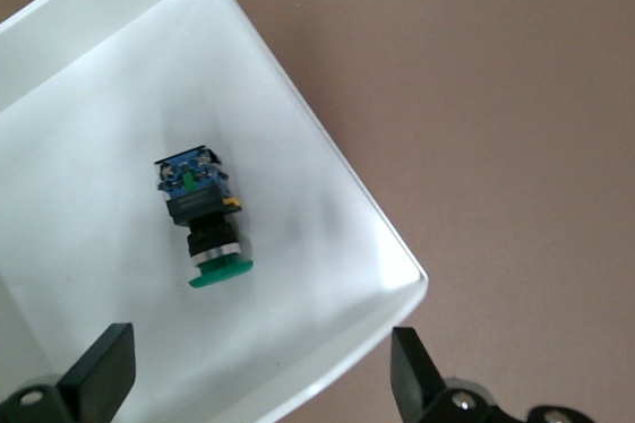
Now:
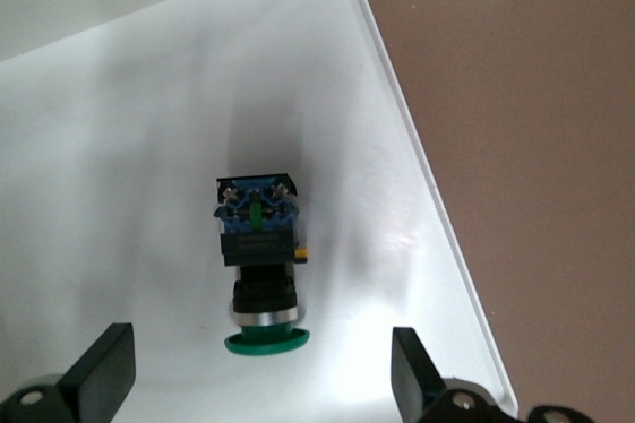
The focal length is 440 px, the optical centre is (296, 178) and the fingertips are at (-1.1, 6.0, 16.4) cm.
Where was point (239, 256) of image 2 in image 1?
[183, 213]
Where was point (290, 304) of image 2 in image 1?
[231, 240]
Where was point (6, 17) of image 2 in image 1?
out of view
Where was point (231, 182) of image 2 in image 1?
[165, 162]
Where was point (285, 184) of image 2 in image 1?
[206, 154]
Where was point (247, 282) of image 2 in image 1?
[194, 231]
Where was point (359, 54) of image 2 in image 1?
[245, 50]
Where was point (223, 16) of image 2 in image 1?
[137, 49]
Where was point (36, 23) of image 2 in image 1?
[1, 88]
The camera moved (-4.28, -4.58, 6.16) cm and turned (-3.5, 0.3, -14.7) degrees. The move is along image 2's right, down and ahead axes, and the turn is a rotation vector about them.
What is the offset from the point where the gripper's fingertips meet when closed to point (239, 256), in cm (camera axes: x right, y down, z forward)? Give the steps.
Match in image 1: (183, 213)
Lens distortion: small
With the camera's turn undone = (183, 213) rotated by (3.5, -0.3, 14.7) degrees = (179, 156)
Parallax in y = 156 − 256 = -100 px
Pixels from centre = 156 − 178 = -22 px
Depth = (focal length × move down − pixels from centre × move ahead) ÷ parallax = (440 × (-4.58) − (-22) × 6.16) ÷ (-100) = (-2015.2 − (-135.52)) ÷ (-100) = -1879.68 ÷ (-100) = 18.8 cm
Right of the camera = (x − centre x) × depth ÷ focal length = (239 − 296) × 18.8 ÷ 440 = -2.4 cm
Down from the camera = (y − centre y) × depth ÷ focal length = (256 − 178) × 18.8 ÷ 440 = 3.3 cm
Offset = (right, down, depth) − fingertips = (-2.4, 3.3, 18.8) − (-1.1, 6.0, 16.4) = (-1.3, -2.7, 2.4) cm
Would closing now pinch that exact spot? no
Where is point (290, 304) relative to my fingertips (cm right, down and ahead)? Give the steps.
Match in image 1: (231, 240)
Lens distortion: small
With the camera's turn undone = (231, 240) rotated by (3.5, -0.3, 14.7) degrees = (219, 194)
Parallax in y = 194 − 304 = -110 px
Pixels from centre = 194 − 178 = 16 px
Depth = (focal length × move down − pixels from centre × move ahead) ÷ parallax = (440 × (-4.58) − 16 × 6.16) ÷ (-110) = (-2015.2 − 98.56) ÷ (-110) = -2113.76 ÷ (-110) = 19.2 cm
Right of the camera = (x − centre x) × depth ÷ focal length = (290 − 296) × 19.2 ÷ 440 = -0.3 cm
Down from the camera = (y − centre y) × depth ÷ focal length = (304 − 178) × 19.2 ÷ 440 = 5.5 cm
Offset = (right, down, depth) − fingertips = (-0.3, 5.5, 19.2) − (-1.1, 6.0, 16.4) = (0.8, -0.5, 2.8) cm
Would closing now pinch that exact spot? no
